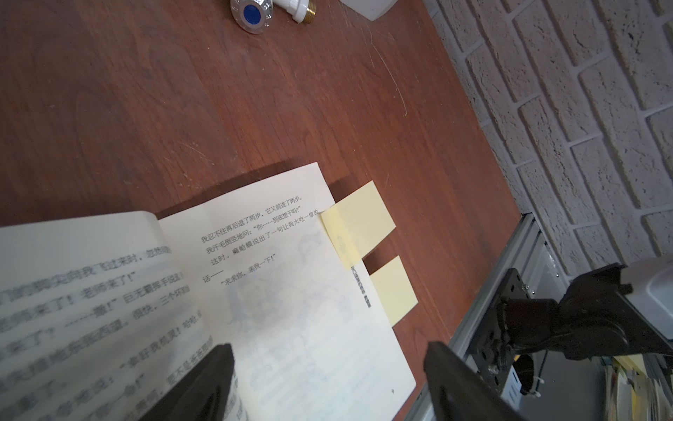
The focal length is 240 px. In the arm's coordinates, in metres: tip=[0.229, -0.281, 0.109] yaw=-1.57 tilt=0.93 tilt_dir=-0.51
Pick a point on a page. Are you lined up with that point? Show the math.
Page: pixel (295, 310)
Going straight down, the gripper lands at: (261, 323)
Gap right in the picture ≈ 0.026 m
Gap up in the picture ≈ 0.007 m
Picture right, in the arm's axes = (cos(yaw), sin(yaw)) = (cos(-1.57), sin(-1.57)) = (0.001, -1.000)
Picture up, in the arm's axes = (-sin(yaw), cos(yaw)) = (1.000, 0.001)
Move = gap right * picture right + gap up * picture up = 0.026 * (0.001, -1.000) + 0.007 * (1.000, 0.001) = (0.007, -0.026) m
Target = tip + move = (0.229, -0.281) + (0.007, -0.026) = (0.236, -0.307) m
Distance to move = sqrt(0.007^2 + (-0.026)^2) = 0.027 m
Lined up (within 0.02 m)? 0.027 >= 0.02, so no
